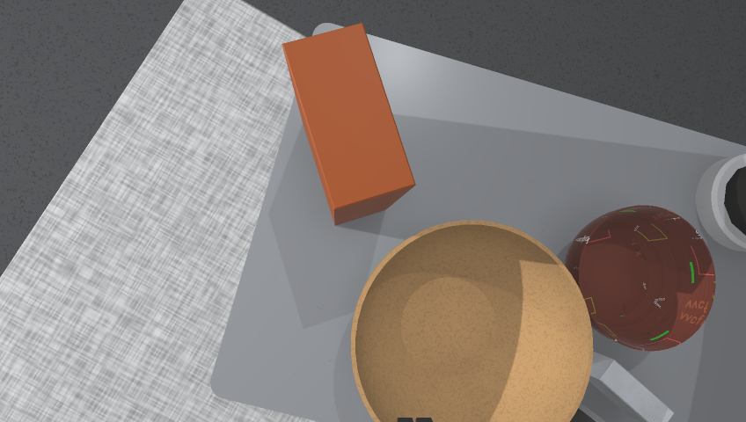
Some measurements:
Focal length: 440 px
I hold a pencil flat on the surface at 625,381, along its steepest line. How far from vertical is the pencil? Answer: 90 deg
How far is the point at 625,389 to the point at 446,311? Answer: 15.1 cm
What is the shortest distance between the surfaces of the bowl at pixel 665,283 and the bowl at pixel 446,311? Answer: 0.8 cm
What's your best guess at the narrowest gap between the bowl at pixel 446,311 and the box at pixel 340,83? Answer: 2.7 cm
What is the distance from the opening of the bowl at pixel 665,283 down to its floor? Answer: 5.0 cm
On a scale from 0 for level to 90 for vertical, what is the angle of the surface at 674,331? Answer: 83 deg
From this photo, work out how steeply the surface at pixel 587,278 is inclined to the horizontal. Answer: 0 deg
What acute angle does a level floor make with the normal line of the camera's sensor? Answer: 83 deg
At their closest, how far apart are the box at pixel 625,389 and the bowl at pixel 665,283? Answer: 1.4 cm
